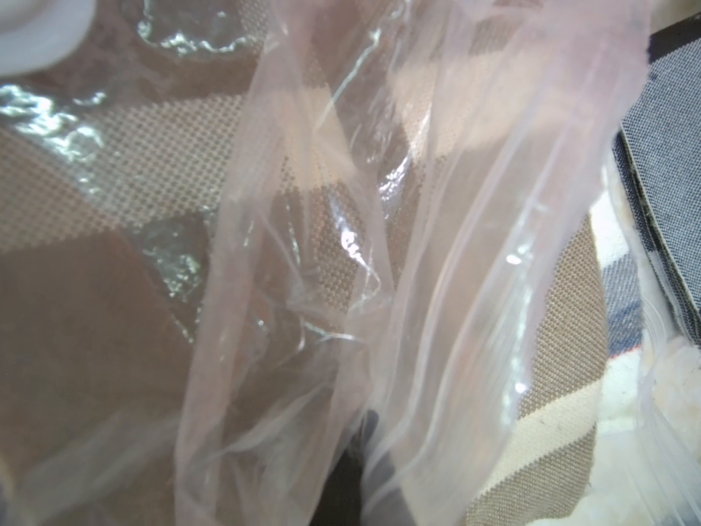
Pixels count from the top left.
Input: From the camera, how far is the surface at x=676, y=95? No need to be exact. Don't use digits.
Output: seventeen centimetres
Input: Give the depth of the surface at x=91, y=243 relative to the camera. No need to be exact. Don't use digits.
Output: eight centimetres
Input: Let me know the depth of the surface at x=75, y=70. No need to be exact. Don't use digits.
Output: eight centimetres
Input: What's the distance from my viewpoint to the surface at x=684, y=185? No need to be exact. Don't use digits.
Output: eighteen centimetres
